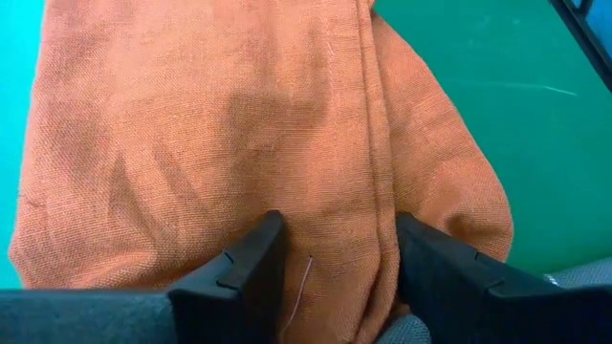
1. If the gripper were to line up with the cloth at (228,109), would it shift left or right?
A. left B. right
A
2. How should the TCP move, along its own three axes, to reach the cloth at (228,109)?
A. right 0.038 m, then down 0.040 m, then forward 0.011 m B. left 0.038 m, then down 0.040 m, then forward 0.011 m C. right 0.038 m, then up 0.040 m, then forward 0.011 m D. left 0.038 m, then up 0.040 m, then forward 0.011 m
D
